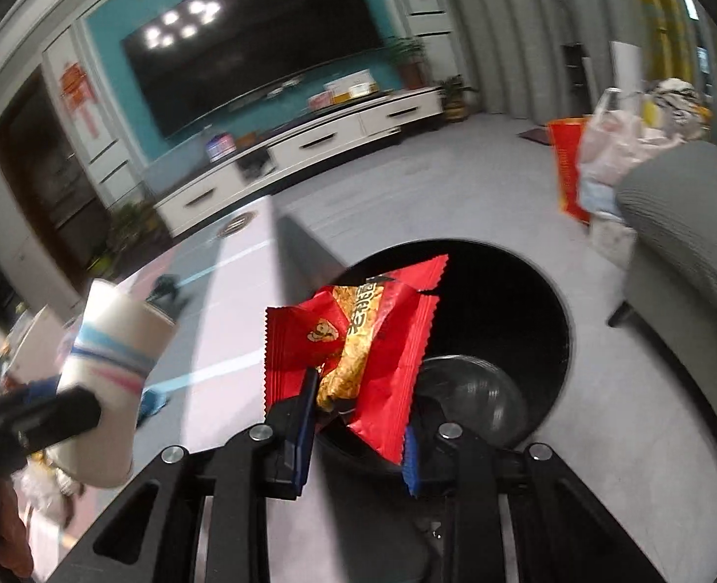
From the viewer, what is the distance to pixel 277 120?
1.833 m

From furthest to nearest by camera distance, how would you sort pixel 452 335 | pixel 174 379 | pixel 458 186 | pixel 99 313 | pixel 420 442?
pixel 458 186
pixel 452 335
pixel 174 379
pixel 99 313
pixel 420 442

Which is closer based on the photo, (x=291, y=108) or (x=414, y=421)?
(x=414, y=421)

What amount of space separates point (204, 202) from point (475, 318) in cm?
191.5

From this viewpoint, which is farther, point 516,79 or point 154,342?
point 516,79

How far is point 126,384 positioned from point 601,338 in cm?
81.9

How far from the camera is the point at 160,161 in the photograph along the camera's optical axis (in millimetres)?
1544

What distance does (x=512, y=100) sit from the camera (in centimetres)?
177.1

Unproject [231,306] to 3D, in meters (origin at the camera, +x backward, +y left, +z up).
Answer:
(-0.336, 0.150, -0.017)

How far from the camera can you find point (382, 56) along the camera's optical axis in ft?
5.698

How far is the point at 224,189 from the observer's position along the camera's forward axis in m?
1.737

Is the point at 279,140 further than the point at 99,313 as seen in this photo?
Yes

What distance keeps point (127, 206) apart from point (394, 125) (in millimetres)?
1981

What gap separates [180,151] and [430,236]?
5.456 ft

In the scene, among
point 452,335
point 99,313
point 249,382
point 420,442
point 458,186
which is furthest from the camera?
point 458,186

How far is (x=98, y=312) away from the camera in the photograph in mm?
96

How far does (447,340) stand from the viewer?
36.5cm

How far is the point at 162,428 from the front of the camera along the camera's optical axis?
8.99 inches

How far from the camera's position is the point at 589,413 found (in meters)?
0.446

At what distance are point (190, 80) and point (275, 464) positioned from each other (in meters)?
2.283

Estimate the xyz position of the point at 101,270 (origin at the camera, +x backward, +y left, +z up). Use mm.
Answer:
(-2417, 2797, 254)

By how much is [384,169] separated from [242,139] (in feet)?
3.075

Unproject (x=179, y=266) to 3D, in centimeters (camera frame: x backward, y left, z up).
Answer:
(-49.1, 33.1, 4.9)
